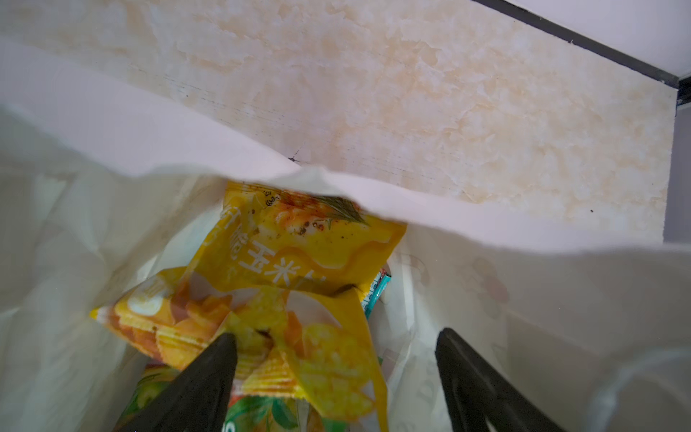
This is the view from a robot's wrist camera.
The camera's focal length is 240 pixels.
distance camera point [162, 311]
(Unit: cm)
9.9 centimeters
Camera distance of point [472, 105] (cm)?
34.3 centimeters
How far from the camera would you say point [594, 234] is (cm)?
35.4 centimeters
How far back from the lens is point [492, 178] (cm)?
33.8 centimeters
